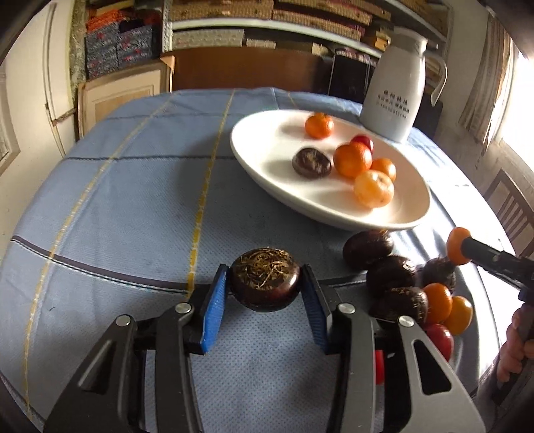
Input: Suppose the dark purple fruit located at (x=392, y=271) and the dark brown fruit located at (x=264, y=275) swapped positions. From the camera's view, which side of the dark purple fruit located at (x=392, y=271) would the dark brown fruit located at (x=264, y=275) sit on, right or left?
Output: Right
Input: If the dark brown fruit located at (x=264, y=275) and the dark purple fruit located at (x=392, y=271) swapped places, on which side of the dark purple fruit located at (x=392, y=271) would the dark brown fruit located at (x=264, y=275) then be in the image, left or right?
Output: Right
